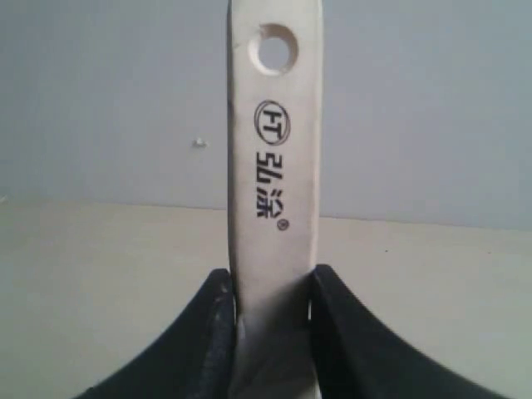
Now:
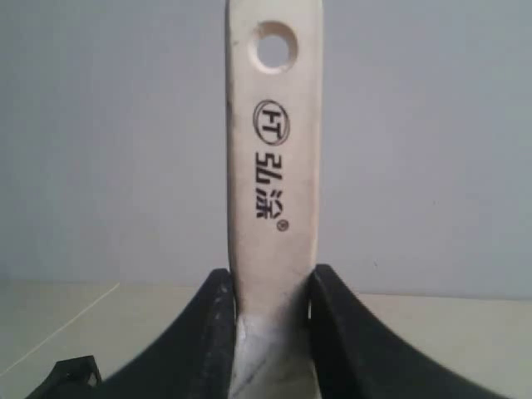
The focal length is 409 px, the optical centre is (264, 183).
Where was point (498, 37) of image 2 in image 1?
[373, 13]
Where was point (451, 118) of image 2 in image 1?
[331, 74]
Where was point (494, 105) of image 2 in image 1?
[363, 68]
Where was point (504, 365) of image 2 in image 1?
[343, 266]
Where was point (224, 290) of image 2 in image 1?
on the gripper
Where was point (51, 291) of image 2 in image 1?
out of view
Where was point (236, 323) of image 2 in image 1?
moved
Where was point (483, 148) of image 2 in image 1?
[351, 102]
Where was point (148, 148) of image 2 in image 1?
[42, 59]
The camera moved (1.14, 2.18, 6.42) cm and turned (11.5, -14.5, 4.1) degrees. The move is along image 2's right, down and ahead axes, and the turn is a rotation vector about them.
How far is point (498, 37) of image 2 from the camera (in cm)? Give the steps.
Same point in image 1: (373, 13)
Lens distortion: small
With the camera's turn undone = (373, 13) rotated by (-11.5, 14.5, -4.1) degrees = (472, 80)
Disparity in y = 80 - 37 = 43 px
Pixels from centre = 80 - 183 = -103 px
Depth = (focal length * move down - pixels from centre * move ahead) / disparity = (409 * 2.18 - (-103) * 6.42) / 43 = (891.62 - (-661.26)) / 43 = 1552.88 / 43 = 36.1 cm
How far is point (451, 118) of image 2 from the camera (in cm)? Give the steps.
Same point in image 1: (331, 74)
Lens distortion: small
With the camera's turn undone = (331, 74) rotated by (-11.5, 14.5, -4.1) degrees = (435, 146)
Disparity in y = 146 - 118 = 28 px
Pixels from centre = 146 - 183 = -37 px
Depth = (focal length * move down - pixels from centre * move ahead) / disparity = (409 * 2.18 - (-37) * 6.42) / 28 = (891.62 - (-237.54)) / 28 = 1129.16 / 28 = 40.3 cm
